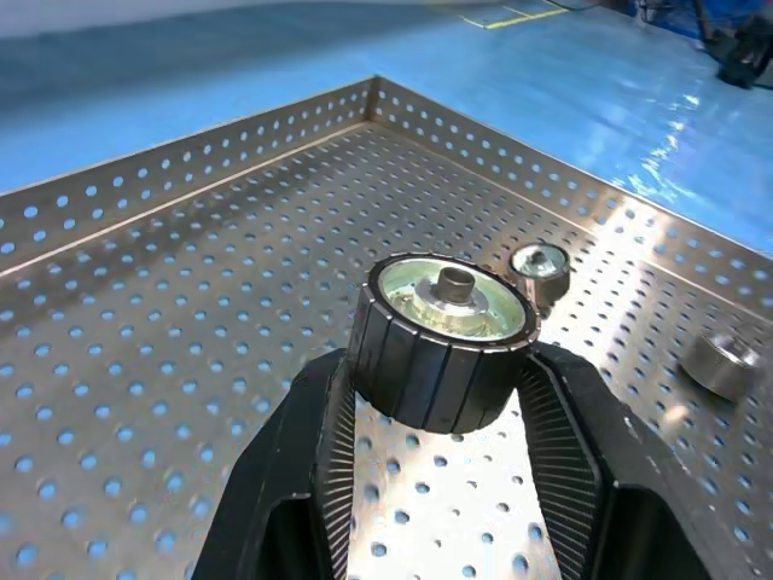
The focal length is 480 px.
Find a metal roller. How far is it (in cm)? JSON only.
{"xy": [442, 337], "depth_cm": 8.3}
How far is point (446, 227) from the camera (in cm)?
31.8
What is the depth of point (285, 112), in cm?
33.4
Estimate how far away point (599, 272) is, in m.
0.321
